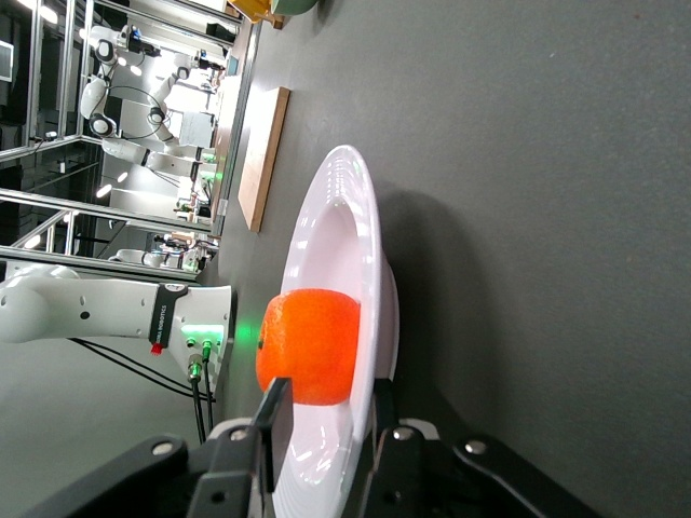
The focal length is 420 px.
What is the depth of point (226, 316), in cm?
82.4
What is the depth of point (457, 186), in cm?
19.7
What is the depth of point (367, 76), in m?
0.336
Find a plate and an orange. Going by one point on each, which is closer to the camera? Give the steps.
Plate: pixel (335, 254), depth ≈ 27.7 cm
Orange: pixel (308, 335), depth ≈ 19.2 cm
Compare the depths: 19.2 < 27.7
Answer: orange
